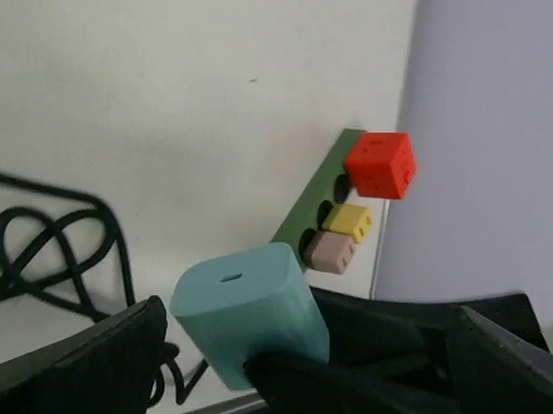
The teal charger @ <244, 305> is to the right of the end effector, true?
no

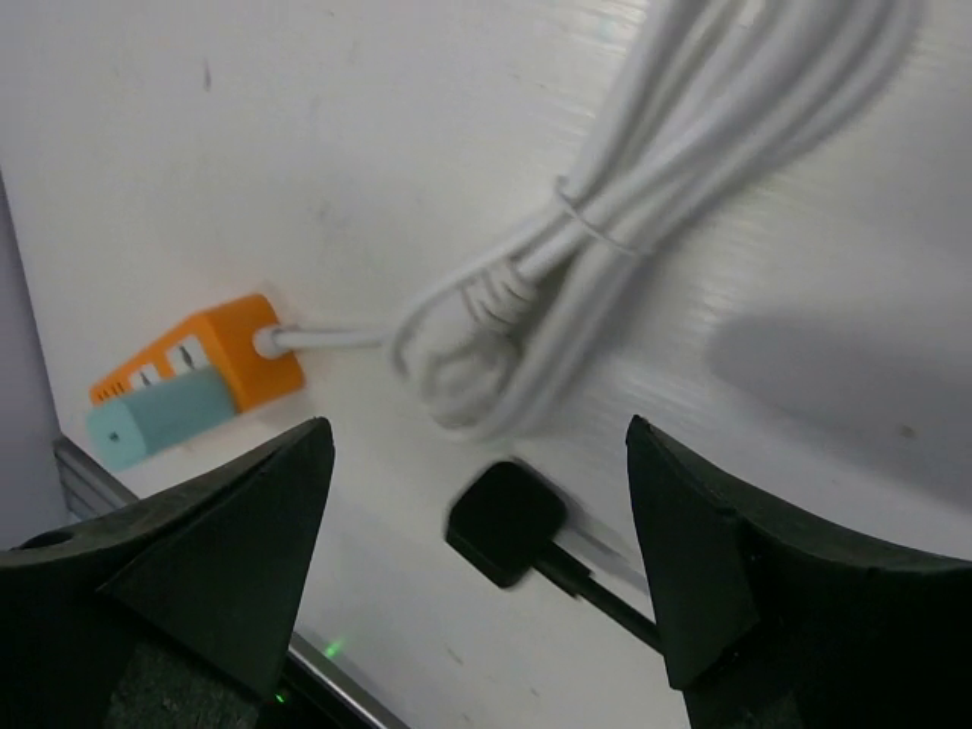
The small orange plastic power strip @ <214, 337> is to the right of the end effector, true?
no

